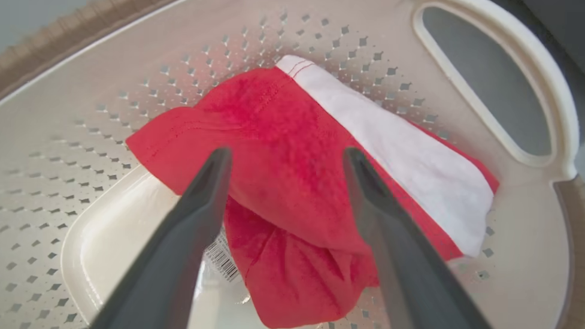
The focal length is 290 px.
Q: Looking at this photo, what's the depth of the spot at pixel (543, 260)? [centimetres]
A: About 13.9 centimetres.
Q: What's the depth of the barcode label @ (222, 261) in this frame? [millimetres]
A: The camera is 237 millimetres from the barcode label @ (222, 261).
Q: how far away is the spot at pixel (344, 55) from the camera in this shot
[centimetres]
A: Estimated at 18.9 centimetres.
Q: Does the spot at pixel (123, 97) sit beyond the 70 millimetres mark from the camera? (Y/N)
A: Y
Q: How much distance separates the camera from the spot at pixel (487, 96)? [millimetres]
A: Depth: 307 millimetres.
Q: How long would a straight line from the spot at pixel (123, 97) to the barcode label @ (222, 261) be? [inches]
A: It comes to 5.6 inches.
